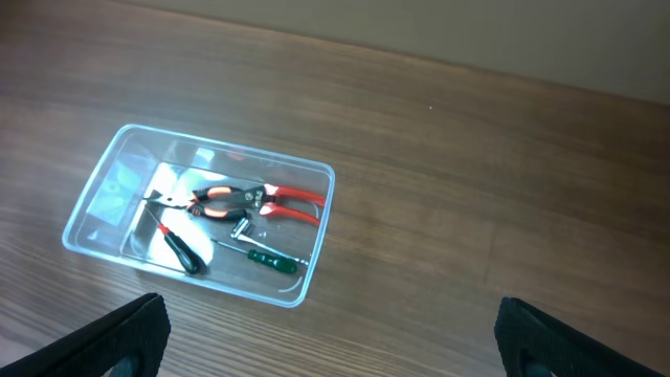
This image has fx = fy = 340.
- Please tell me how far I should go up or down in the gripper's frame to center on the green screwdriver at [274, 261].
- The gripper should go 0.224 m down.
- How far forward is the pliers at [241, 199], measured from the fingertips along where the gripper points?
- 0.389 m forward.
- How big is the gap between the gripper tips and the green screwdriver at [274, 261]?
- Approximately 0.401 m.
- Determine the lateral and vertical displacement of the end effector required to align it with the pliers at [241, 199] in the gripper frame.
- Go 0.140 m to the left and 0.160 m down.
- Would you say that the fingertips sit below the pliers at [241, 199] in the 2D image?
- Yes.
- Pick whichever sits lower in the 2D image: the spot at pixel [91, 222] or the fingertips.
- In the 2D image, the fingertips appear lower than the spot at pixel [91, 222].
